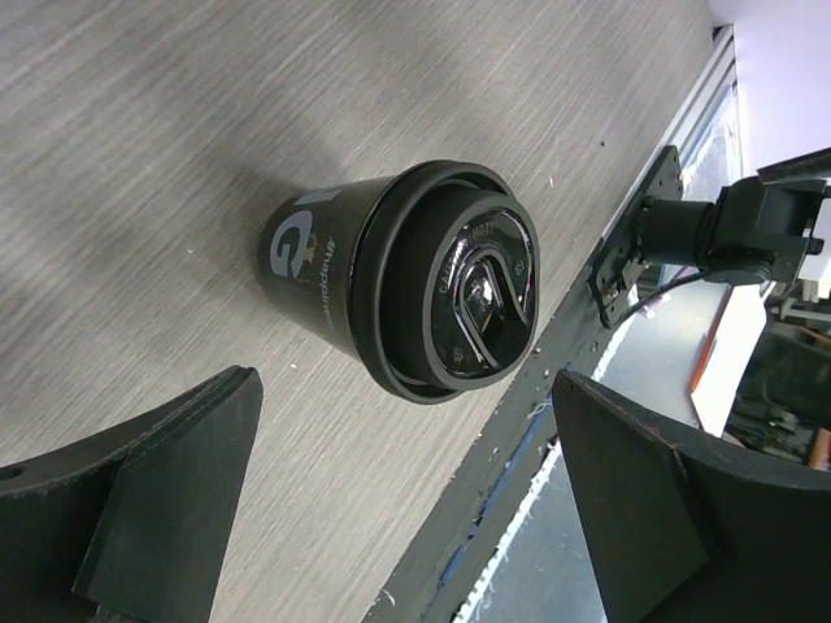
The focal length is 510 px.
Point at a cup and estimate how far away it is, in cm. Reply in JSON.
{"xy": [410, 266], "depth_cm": 15.7}
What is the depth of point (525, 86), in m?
0.353
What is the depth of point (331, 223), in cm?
17.9
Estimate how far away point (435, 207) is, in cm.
16.3
